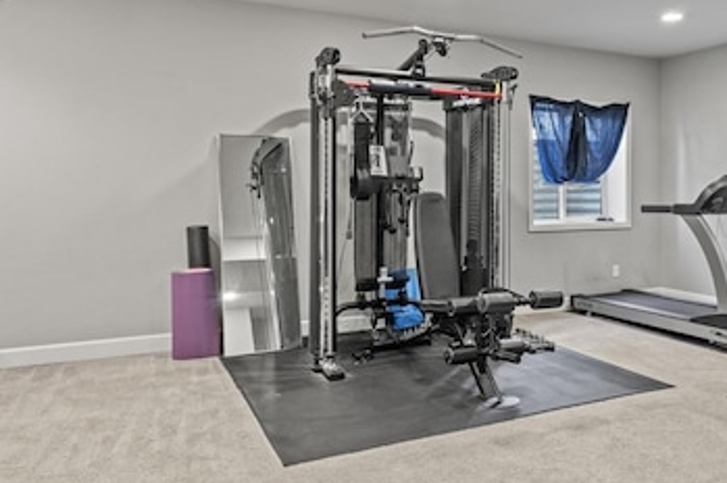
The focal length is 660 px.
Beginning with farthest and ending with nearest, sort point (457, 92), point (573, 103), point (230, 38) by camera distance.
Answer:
1. point (573, 103)
2. point (230, 38)
3. point (457, 92)

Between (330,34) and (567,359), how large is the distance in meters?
3.09

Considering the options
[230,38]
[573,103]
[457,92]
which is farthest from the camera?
[573,103]

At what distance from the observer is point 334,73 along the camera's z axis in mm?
4076

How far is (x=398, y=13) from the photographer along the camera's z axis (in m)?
5.15

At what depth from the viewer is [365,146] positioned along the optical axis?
460cm

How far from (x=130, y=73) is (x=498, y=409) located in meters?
3.39

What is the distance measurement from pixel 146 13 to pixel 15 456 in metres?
3.03

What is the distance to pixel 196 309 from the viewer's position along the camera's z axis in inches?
184

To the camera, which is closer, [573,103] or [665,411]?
[665,411]

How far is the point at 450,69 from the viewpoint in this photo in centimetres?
559

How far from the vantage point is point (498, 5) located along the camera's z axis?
15.7 ft

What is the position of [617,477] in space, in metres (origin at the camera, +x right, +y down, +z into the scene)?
(1.01, 0.94, 2.53)

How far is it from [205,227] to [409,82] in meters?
1.81

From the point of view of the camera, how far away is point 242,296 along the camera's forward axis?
4934 millimetres

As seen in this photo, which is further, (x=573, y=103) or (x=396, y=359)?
(x=573, y=103)

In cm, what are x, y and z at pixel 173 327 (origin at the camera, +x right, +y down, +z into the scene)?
(-124, 57, 471)

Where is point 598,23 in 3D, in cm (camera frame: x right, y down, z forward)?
(198, -183, 519)

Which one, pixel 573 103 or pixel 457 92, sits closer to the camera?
pixel 457 92

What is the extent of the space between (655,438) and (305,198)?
126 inches

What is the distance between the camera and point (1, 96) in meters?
4.58

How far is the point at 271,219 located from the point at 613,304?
9.79 ft

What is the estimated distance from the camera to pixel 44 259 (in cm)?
473
